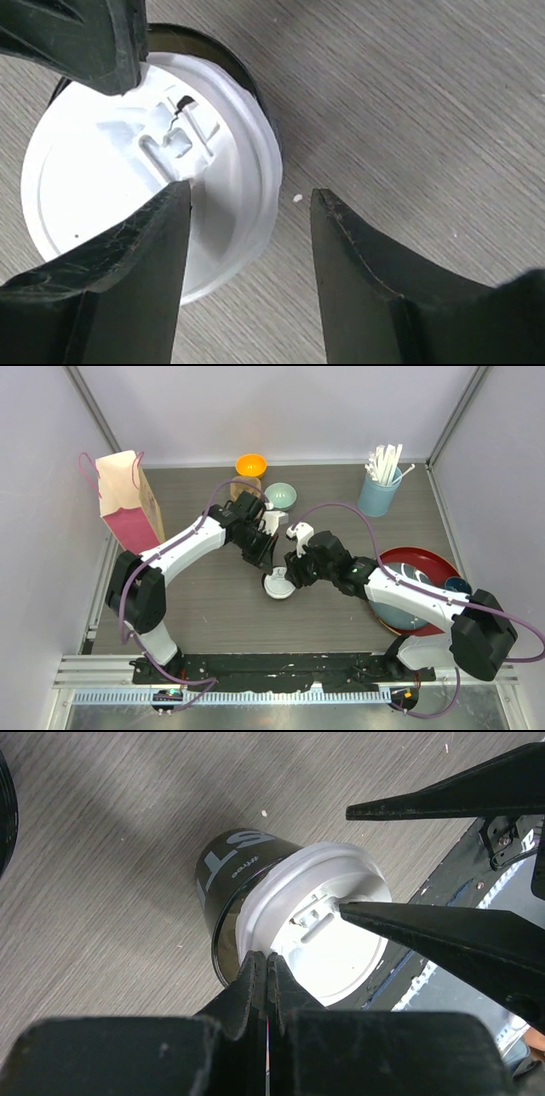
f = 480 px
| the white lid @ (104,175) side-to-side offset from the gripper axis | Left by 0.05 meters. |
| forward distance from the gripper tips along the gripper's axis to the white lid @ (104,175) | 0.01 meters. |
